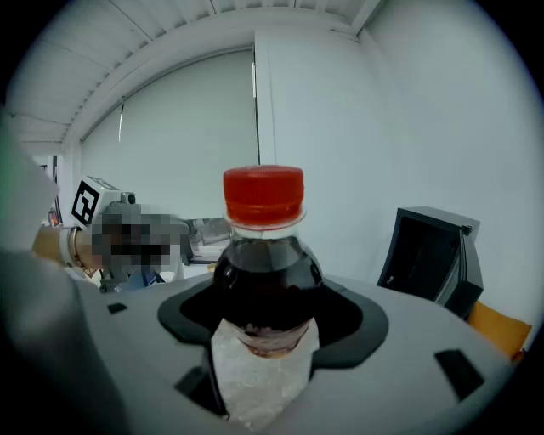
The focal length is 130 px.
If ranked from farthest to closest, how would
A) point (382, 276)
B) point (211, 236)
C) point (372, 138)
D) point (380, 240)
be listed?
point (211, 236), point (380, 240), point (372, 138), point (382, 276)

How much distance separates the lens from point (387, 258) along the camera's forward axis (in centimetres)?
58.7

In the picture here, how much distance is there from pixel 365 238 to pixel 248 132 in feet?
4.006

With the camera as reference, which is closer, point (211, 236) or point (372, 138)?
point (372, 138)

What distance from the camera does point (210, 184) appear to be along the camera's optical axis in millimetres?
912

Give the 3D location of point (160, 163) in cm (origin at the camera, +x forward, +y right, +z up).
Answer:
(85.1, -96.8, 44.6)

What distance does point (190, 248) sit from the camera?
1305 mm

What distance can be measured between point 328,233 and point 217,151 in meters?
1.023

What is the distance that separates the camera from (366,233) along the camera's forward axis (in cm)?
90.7

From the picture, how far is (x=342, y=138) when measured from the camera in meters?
0.743

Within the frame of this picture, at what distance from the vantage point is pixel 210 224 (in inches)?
55.30

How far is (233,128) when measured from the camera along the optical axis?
81.0cm

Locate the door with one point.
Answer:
(466, 255)

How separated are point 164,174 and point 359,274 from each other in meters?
1.956

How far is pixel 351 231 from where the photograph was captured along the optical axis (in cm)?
90.1

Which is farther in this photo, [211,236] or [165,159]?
[211,236]

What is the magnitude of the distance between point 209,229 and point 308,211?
1162 mm

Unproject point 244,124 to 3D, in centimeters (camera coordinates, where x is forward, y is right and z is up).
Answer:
(80.4, -20.4, 65.7)
